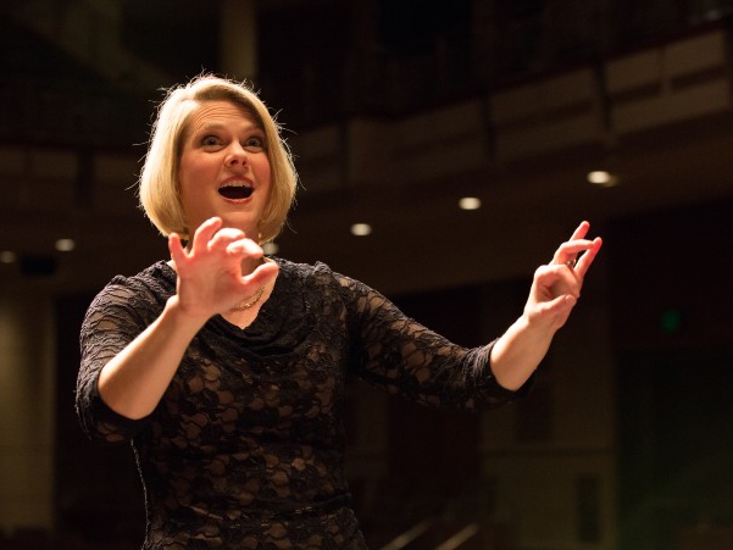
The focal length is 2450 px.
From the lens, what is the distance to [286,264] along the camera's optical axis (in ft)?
10.8

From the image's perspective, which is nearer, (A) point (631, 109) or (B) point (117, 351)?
(B) point (117, 351)

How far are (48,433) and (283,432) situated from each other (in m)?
22.5

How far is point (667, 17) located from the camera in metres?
14.8

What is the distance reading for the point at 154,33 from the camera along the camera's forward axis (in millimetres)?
23895

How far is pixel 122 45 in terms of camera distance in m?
22.5

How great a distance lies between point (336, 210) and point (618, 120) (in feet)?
12.6

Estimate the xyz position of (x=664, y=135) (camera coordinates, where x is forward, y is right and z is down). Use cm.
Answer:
(1480, 179, -84)

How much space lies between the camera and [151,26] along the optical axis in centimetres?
2380

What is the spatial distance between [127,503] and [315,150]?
649cm

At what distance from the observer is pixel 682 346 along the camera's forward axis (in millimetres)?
18608

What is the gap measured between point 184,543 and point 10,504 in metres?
21.5

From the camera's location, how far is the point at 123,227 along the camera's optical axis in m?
19.6

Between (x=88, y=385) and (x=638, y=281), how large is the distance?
16877 millimetres

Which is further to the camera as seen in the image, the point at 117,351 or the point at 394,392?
the point at 394,392

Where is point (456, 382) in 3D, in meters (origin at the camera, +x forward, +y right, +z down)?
(2.98, 0.11, 0.13)

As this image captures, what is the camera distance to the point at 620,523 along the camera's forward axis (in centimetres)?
1889

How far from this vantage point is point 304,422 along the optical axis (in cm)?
290

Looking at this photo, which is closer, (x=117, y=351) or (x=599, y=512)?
(x=117, y=351)

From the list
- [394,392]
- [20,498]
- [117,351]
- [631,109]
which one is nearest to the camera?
[117,351]

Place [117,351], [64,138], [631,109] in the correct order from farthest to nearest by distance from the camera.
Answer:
[64,138]
[631,109]
[117,351]

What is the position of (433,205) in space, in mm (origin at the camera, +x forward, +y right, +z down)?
(18087, 495, -513)

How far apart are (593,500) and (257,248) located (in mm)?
16835
